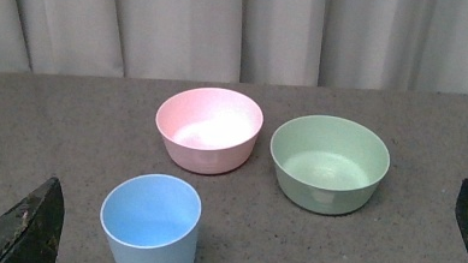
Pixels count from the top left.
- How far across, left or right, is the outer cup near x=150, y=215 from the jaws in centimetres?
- 6.0 centimeters to the left
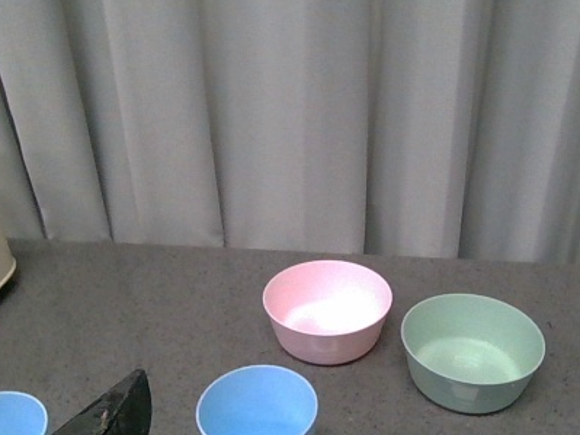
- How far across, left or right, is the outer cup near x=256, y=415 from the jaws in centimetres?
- 6.0 centimeters to the left
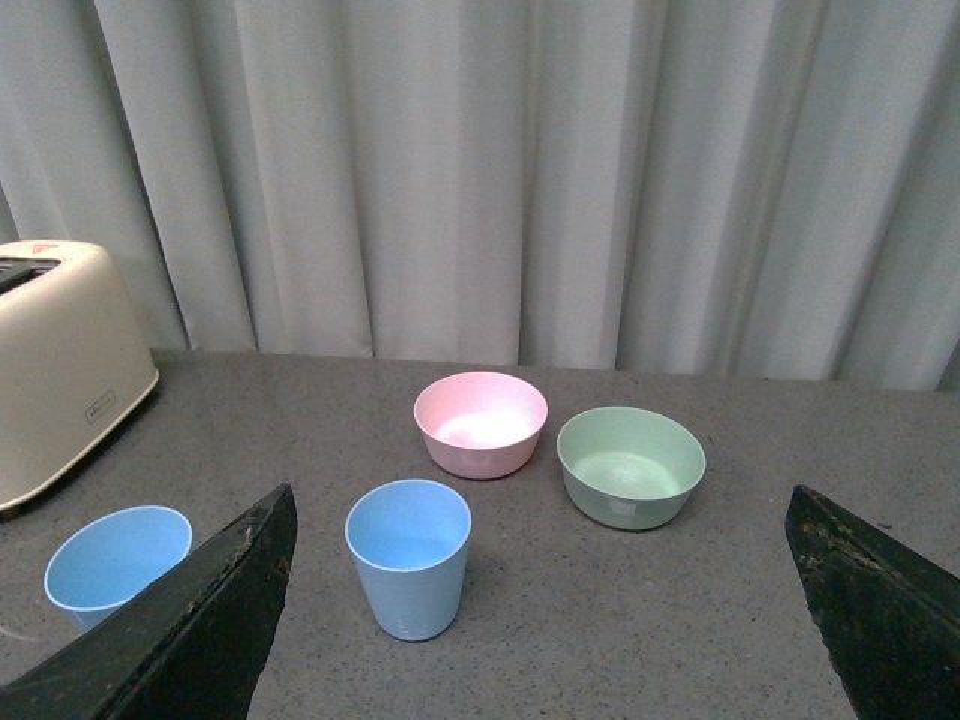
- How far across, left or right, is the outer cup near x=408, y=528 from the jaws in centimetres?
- 5.8 centimeters to the left
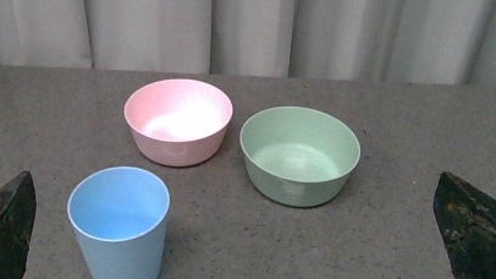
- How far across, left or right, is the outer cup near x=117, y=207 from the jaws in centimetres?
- 6.6 centimeters to the left
